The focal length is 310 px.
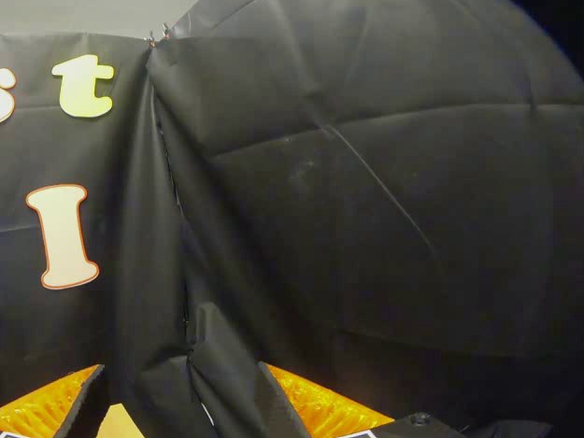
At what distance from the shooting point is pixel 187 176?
531mm

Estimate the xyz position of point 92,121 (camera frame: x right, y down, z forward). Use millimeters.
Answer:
(-380, -242, 472)

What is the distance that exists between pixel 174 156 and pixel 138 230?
0.615ft

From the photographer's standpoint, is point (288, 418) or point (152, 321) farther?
point (152, 321)

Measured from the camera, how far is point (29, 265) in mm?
345

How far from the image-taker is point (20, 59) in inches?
12.74

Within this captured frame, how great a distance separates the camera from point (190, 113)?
19.44 inches

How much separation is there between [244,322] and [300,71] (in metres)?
0.47

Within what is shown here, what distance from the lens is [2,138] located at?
310 mm

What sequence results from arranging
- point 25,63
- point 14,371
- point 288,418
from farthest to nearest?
point 25,63 → point 14,371 → point 288,418

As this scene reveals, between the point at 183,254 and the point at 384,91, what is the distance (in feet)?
1.64

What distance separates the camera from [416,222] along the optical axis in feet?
0.97

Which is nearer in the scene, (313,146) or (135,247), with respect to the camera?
(313,146)

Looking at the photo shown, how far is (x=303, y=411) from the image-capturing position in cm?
9.3

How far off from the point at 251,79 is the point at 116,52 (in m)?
0.42

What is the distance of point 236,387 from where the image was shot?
500 mm

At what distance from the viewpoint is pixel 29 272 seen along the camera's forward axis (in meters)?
0.34

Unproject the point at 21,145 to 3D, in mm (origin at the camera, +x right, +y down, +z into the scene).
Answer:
(-455, -172, 345)

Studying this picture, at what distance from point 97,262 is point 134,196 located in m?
0.17

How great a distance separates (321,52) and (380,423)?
395 mm

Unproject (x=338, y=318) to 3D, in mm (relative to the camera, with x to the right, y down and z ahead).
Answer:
(69, 143, 368)

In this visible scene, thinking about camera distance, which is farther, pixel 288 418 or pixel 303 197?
pixel 303 197

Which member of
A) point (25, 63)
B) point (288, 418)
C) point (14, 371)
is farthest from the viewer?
point (25, 63)
